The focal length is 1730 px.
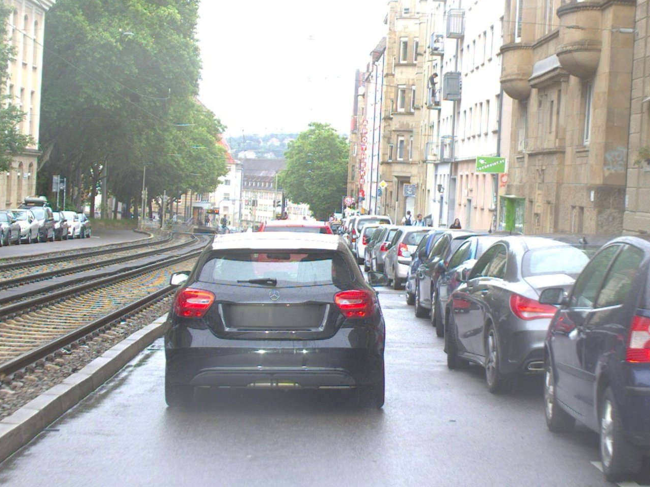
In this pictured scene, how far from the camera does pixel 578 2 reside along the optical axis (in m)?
41.3

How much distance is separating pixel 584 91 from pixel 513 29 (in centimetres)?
1858

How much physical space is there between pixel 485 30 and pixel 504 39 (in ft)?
26.5

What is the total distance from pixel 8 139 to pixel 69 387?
64.9 metres

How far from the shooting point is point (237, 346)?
43.3ft

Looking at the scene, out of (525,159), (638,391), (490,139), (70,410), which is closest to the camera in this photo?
(638,391)

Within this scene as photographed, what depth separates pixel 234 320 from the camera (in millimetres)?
13228

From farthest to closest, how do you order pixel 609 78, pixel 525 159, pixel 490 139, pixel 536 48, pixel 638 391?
pixel 490 139
pixel 525 159
pixel 536 48
pixel 609 78
pixel 638 391

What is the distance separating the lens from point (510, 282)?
15.3m

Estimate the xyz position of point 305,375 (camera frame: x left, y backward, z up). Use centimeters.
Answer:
(15, -1311, -100)

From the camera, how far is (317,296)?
13170mm

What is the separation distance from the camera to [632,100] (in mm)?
38042

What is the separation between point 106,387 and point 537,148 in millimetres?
40144

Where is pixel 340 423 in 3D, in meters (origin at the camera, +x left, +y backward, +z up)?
(-0.12, -13.21, -1.36)

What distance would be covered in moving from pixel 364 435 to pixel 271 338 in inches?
40.1

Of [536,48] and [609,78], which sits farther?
[536,48]

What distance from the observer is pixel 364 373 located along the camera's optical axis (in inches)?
517

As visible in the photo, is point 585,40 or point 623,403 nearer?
point 623,403

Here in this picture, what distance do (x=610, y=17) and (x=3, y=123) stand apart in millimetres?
43221

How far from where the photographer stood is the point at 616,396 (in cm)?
997

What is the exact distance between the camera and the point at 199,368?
13.1 m

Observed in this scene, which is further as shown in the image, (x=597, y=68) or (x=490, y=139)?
(x=490, y=139)

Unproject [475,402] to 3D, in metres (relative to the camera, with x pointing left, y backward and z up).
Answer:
(-1.28, -14.69, -1.34)
